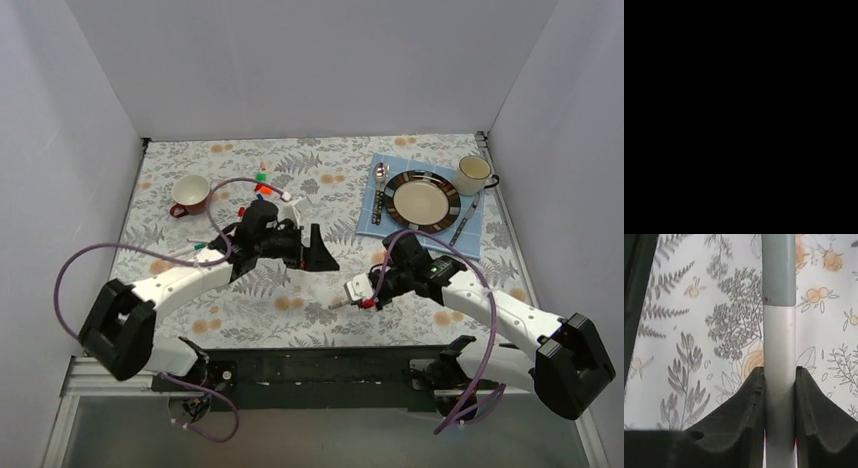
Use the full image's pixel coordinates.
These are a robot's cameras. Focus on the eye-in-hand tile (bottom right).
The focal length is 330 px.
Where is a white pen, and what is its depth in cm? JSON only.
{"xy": [778, 339], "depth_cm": 12.5}
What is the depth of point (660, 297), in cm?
27.0
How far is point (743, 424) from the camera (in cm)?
8.4
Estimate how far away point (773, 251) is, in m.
0.118
